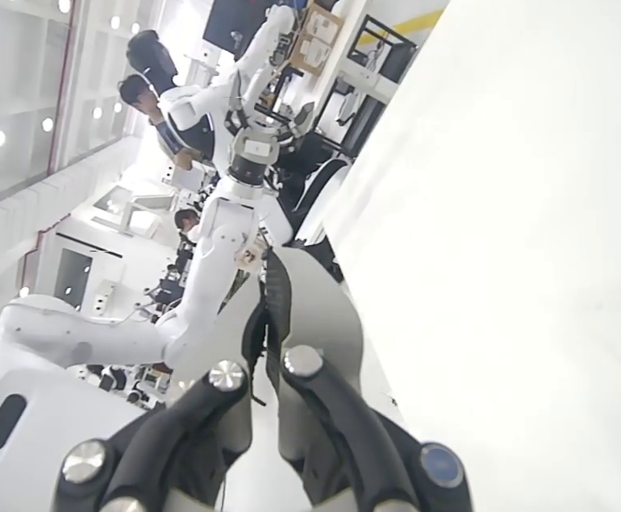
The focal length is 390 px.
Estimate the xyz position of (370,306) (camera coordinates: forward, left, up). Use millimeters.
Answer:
(483, -79, -67)

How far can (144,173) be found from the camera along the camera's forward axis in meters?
6.118

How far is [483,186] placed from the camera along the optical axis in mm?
392

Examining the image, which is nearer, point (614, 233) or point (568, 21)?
point (614, 233)

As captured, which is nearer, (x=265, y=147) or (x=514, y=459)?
(x=514, y=459)

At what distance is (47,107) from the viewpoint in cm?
541.3

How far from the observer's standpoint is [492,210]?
1.202 feet

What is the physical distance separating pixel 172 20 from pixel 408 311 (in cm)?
645.8

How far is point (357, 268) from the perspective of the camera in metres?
0.564

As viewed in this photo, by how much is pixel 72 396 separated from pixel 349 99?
9.763 ft

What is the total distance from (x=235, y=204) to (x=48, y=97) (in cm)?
663.6

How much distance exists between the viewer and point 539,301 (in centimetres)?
28.4

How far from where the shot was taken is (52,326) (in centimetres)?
52.1

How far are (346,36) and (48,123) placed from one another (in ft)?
19.437

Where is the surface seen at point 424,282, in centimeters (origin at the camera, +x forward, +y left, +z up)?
(40.8, -12.3, -3.0)

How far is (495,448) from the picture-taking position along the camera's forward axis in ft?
0.852

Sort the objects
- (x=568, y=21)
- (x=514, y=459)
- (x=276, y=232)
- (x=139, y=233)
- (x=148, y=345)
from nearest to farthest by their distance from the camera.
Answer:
(x=514, y=459) → (x=568, y=21) → (x=148, y=345) → (x=276, y=232) → (x=139, y=233)

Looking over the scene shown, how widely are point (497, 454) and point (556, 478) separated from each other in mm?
39

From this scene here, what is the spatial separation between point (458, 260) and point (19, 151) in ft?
22.360

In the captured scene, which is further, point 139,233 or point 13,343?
point 139,233

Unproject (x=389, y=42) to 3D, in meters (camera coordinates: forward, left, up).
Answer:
(2.593, -0.517, 1.420)

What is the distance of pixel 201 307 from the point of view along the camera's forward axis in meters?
0.655

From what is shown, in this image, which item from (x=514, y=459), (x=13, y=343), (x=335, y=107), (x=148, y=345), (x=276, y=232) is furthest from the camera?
(x=335, y=107)
